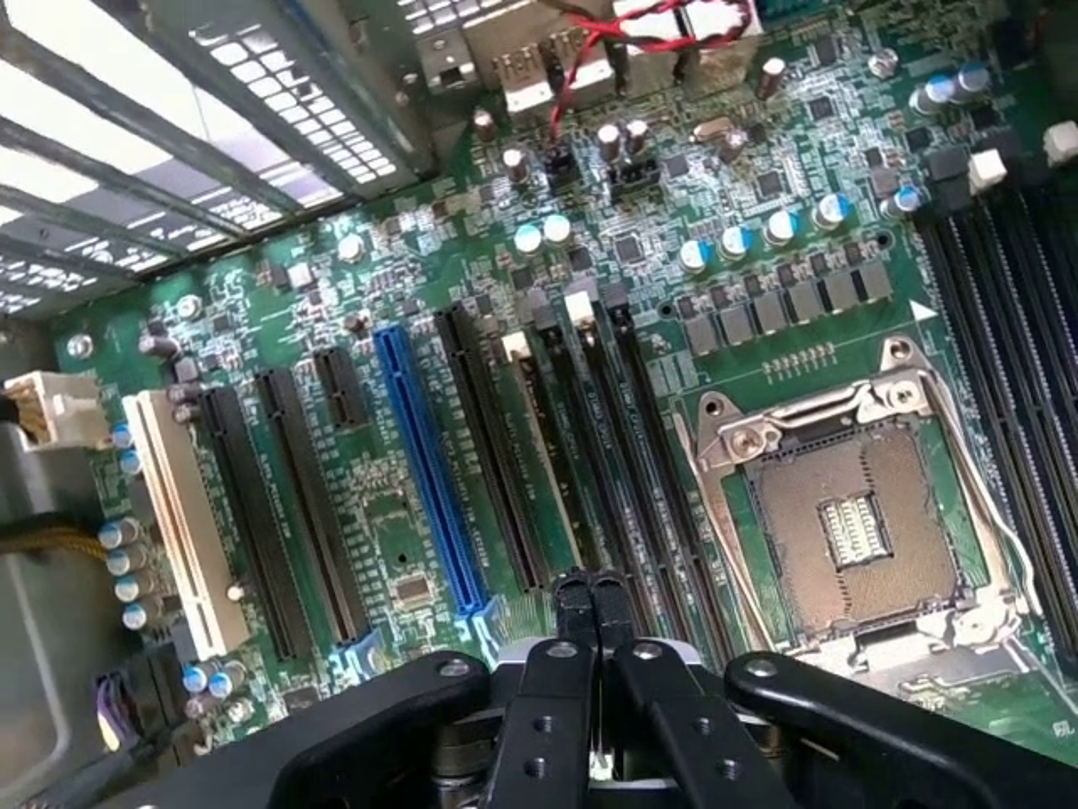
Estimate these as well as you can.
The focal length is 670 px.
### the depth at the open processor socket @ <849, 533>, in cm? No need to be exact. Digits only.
20

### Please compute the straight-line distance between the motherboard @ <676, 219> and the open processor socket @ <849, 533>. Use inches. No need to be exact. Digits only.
4

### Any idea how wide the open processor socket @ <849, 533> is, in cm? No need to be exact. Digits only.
8

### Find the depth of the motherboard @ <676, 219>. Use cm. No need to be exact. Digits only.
20

